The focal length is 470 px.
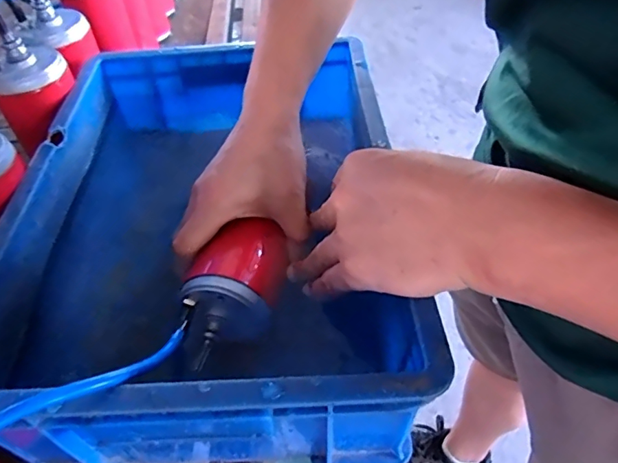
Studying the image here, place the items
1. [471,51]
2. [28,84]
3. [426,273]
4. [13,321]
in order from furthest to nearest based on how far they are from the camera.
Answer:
[471,51] > [28,84] > [13,321] > [426,273]

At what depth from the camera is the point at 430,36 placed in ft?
7.700

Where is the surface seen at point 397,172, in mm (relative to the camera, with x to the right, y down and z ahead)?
(52, -35, 283)

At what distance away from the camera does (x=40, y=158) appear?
386 millimetres

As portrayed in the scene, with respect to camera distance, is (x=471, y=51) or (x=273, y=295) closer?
(x=273, y=295)

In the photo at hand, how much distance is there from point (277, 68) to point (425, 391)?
26.0cm

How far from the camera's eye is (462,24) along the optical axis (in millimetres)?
2392

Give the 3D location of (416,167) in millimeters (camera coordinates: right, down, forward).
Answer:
(62, -37, 279)

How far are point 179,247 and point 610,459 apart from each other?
1.287 feet

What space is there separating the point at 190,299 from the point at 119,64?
1.002 ft

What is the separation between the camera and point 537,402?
0.435 m

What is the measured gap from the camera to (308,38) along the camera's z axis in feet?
1.233

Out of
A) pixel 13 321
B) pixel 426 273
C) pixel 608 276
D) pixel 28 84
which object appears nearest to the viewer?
pixel 608 276

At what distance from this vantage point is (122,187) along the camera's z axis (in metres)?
0.499

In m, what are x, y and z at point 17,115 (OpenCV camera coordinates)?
(-0.291, -0.115, 0.454)

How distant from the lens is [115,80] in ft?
1.685

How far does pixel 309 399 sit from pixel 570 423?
0.288m

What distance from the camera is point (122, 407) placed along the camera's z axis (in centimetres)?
24.0

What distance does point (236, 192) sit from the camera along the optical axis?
0.370 meters

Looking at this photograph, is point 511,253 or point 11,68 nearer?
point 511,253

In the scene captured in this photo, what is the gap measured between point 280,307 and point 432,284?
0.479 feet

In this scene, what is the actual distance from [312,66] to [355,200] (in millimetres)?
160

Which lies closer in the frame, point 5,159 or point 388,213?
point 388,213
